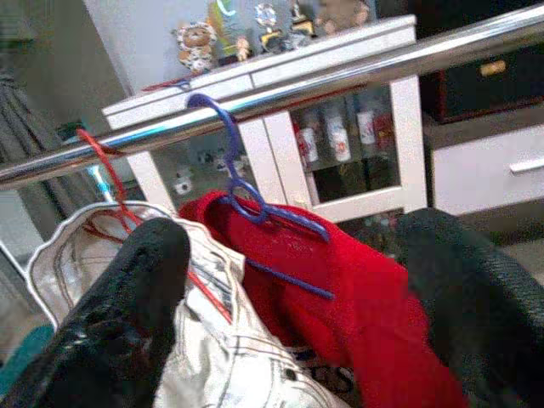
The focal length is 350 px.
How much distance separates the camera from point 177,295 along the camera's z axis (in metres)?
0.087

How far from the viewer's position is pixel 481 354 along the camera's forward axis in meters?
0.067

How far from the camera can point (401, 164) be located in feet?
2.810

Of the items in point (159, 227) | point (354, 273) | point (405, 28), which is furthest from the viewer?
point (405, 28)

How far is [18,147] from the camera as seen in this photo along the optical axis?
3.556 feet

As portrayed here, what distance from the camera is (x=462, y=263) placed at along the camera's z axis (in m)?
0.072

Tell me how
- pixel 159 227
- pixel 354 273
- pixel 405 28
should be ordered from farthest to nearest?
pixel 405 28 > pixel 354 273 > pixel 159 227

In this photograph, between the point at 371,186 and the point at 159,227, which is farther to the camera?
the point at 371,186

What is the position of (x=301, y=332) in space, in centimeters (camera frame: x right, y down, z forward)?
(2.1, 10.3, 27.2)

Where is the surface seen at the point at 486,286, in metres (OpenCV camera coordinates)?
(0.041, 0.016, 0.066)

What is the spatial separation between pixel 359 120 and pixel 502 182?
1.291ft

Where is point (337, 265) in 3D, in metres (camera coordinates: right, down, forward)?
(0.038, 0.039, 0.210)

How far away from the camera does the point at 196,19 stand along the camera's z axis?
1.017 metres

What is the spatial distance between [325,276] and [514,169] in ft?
2.739

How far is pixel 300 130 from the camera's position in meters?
0.889

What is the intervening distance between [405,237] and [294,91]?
6.48 inches

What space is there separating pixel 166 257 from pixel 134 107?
820mm

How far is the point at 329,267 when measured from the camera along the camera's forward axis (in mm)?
227

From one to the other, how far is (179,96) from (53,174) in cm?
57.3

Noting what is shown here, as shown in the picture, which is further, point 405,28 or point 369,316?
point 405,28

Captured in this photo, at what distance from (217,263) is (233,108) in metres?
0.110

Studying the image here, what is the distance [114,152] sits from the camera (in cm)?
25.7
